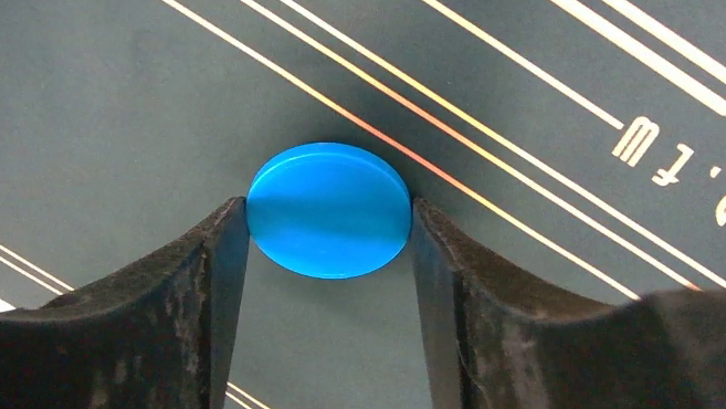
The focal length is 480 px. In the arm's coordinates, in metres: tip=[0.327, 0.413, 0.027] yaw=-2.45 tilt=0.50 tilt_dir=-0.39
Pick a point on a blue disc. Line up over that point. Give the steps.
Blue disc: at (328, 206)
Spot straight below the gripper: (333, 208)
Offset right in the picture ≈ 0.001 m
Offset up in the picture ≈ 0.006 m
Picture right, in the arm's axes = (cos(yaw), sin(yaw)) = (cos(-2.45), sin(-2.45)) = (-0.770, -0.638)
Picture up, in the arm's axes = (-sin(yaw), cos(yaw)) = (0.638, -0.770)
Move = offset right * picture right + offset up * picture up = 0.001 * (-0.770, -0.638) + 0.006 * (0.638, -0.770) = (0.003, -0.005) m
New position = tip + move = (0.327, 0.413) + (0.003, -0.005) = (0.330, 0.408) m
Length of the move = sqrt(0.003^2 + (-0.005)^2) = 0.006 m
Lined up already (within 0.02 m)? 0.006 < 0.02, so yes
